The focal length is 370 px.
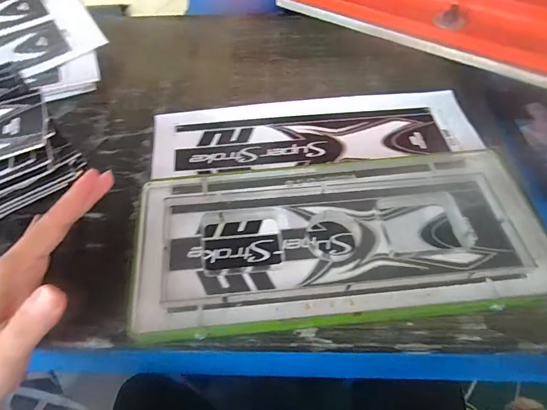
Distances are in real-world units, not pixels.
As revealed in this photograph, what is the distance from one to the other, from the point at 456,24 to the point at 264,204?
27.0cm

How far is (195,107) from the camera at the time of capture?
402 millimetres

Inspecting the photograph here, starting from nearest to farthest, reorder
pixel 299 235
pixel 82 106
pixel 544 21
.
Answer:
pixel 299 235, pixel 544 21, pixel 82 106

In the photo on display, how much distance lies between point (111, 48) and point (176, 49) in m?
0.08

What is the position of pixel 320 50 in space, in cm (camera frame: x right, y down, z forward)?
(5.7, -19.2, 46.3)

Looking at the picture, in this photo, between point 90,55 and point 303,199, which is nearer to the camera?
point 303,199

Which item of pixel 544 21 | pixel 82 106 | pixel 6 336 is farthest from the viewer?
pixel 82 106

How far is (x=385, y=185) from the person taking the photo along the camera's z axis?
12.97 inches

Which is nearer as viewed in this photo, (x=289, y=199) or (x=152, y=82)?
(x=289, y=199)

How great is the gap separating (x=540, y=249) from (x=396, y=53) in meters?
0.27

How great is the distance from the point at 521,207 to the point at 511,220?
0.01m

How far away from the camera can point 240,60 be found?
17.94 inches

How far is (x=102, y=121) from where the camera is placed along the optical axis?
39.1 cm

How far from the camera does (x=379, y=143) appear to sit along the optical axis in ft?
1.23

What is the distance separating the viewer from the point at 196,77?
439mm

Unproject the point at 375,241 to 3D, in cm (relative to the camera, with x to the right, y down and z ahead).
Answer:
(8.1, 3.0, 30.4)

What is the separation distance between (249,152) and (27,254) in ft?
0.69

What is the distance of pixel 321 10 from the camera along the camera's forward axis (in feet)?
1.41

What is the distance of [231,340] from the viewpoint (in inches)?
10.41

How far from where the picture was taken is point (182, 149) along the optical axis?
36.5 centimetres

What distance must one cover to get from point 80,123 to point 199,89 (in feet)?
0.45

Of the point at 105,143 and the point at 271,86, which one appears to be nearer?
the point at 105,143

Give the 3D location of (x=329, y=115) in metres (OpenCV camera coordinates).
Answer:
(0.059, -0.097, 0.406)
